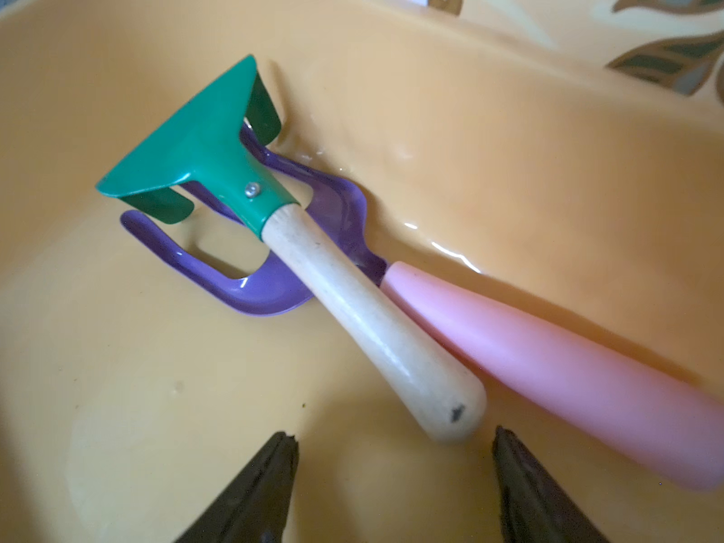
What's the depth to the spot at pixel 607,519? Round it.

Close to 8 centimeters.

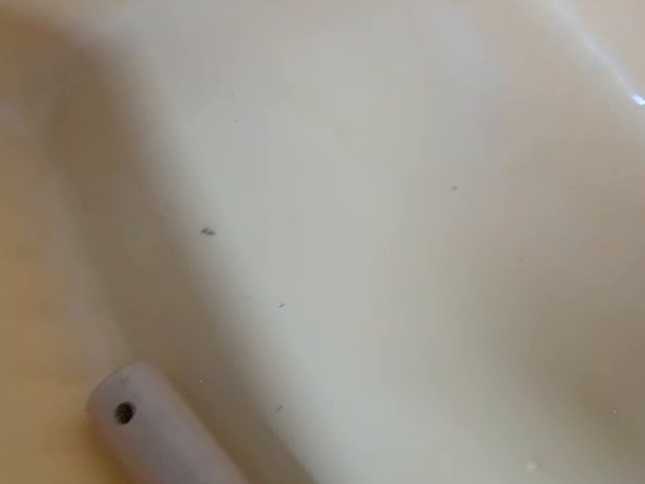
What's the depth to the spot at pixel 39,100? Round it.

Close to 24 centimeters.

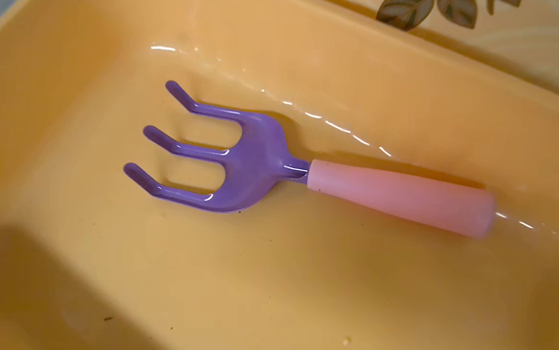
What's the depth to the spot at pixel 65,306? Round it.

Close to 20 centimeters.

